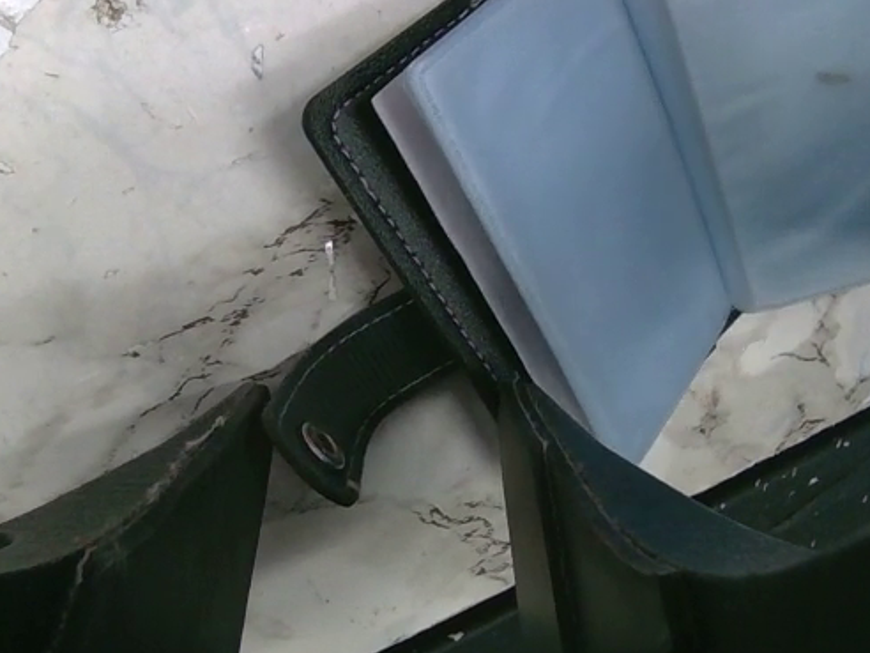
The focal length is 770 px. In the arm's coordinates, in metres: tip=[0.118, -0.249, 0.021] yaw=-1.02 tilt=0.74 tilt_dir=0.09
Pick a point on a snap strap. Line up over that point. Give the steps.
Snap strap: pixel (352, 400)
Going straight down, the gripper lands at: (382, 393)
Offset right in the image ≈ -0.008 m
Offset up in the image ≈ 0.001 m
Image right, in the arm's axes = (cos(yaw), sin(yaw)) = (cos(-1.02), sin(-1.02)) = (0.523, -0.852)
Image up, in the arm's axes = (-sin(yaw), cos(yaw)) = (0.852, 0.523)
Move = offset right × image right + offset up × image up = -0.008 × (0.523, -0.852) + 0.001 × (0.852, 0.523) = (-0.003, 0.007) m
Target = tip + move = (0.118, -0.249) + (-0.003, 0.007) = (0.115, -0.242) m
Length of the move = √((-0.003)² + 0.007²) = 0.008 m
Lined up before the move (within 0.02 m)? 0.008 < 0.02, so yes
